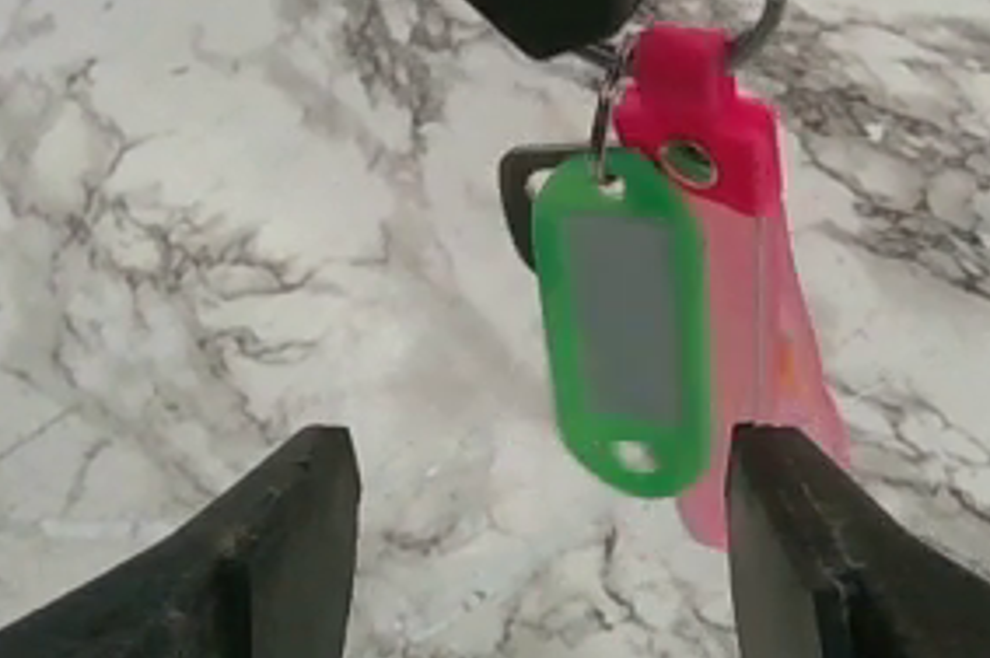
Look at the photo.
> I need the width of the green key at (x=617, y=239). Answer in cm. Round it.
I'd say 2 cm.
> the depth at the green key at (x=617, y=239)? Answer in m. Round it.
It's about 0.16 m away.
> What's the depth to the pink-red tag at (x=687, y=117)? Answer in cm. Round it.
Approximately 15 cm.
